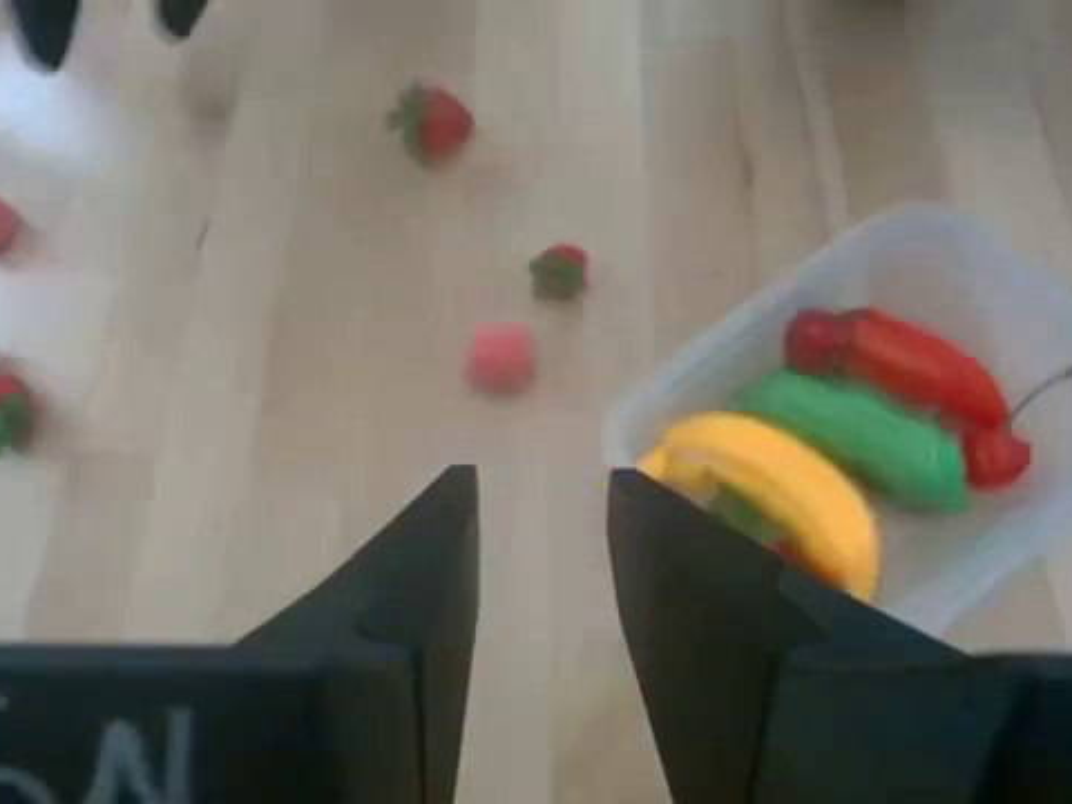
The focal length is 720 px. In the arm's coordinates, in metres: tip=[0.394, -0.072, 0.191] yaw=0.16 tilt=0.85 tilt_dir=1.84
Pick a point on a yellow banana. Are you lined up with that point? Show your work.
Yellow banana: pixel (771, 496)
Where the gripper would land if lowered vertically: (562, 681)
Gap right in the picture ≈ 0.082 m
Gap up in the picture ≈ 0.060 m
Picture right, in the arm's axes = (cos(yaw), sin(yaw)) = (cos(0.16), sin(0.16)) = (0.987, 0.159)
Picture up, in the arm's axes = (-sin(yaw), cos(yaw)) = (-0.159, 0.987)
Move = gap right * picture right + gap up * picture up = 0.082 * (0.987, 0.159) + 0.060 * (-0.159, 0.987) = (0.071, 0.072) m
Target = tip + move = (0.394, -0.072) + (0.071, 0.072) = (0.465, 0.000) m
Length of the move = sqrt(0.071^2 + 0.072^2) = 0.101 m
Lined up (within 0.02 m)? 0.101 >= 0.02, so no
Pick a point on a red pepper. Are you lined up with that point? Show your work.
Red pepper: pixel (905, 356)
Where the gripper would land if lowered vertically: (562, 681)
Gap right in the picture ≈ 0.143 m
Gap up in the picture ≈ 0.116 m
Picture right, in the arm's axes = (cos(yaw), sin(yaw)) = (cos(0.16), sin(0.16)) = (0.987, 0.159)
Picture up, in the arm's axes = (-sin(yaw), cos(yaw)) = (-0.159, 0.987)
Move = gap right * picture right + gap up * picture up = 0.143 * (0.987, 0.159) + 0.116 * (-0.159, 0.987) = (0.123, 0.137) m
Target = tip + move = (0.394, -0.072) + (0.123, 0.137) = (0.517, 0.065) m
Length of the move = sqrt(0.123^2 + 0.137^2) = 0.184 m
Lined up (within 0.02 m)? 0.184 >= 0.02, so no
